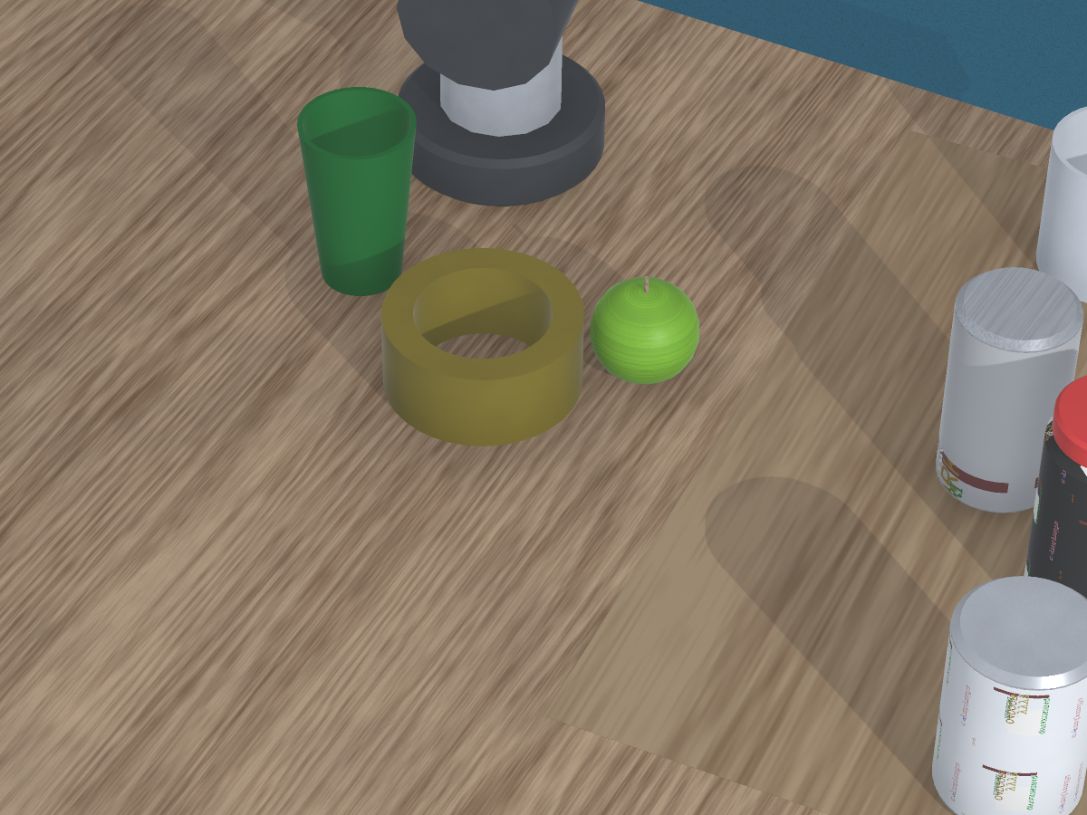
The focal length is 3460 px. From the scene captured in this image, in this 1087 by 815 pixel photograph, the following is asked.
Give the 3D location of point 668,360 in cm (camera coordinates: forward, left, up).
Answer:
(188.7, -6.8, 2.5)

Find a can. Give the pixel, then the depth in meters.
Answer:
[1005, 384], 1.778 meters

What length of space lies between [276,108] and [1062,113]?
1.23 m

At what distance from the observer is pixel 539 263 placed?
191.9 cm

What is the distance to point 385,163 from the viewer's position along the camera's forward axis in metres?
1.90

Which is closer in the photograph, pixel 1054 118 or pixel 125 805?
pixel 125 805

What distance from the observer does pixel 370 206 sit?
6.297 feet

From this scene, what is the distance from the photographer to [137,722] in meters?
1.73

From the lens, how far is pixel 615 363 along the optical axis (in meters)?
1.89

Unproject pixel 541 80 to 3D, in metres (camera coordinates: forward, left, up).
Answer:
(2.009, 0.001, 0.190)

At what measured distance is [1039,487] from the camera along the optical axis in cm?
173.6

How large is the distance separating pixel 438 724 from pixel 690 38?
1.958 feet

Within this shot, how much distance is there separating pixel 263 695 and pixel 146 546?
4.96 inches

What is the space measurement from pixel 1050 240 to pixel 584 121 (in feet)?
0.93

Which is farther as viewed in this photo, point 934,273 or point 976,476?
point 934,273

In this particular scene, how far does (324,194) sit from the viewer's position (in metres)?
1.92

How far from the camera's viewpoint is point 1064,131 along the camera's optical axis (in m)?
1.96

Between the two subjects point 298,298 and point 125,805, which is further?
point 298,298
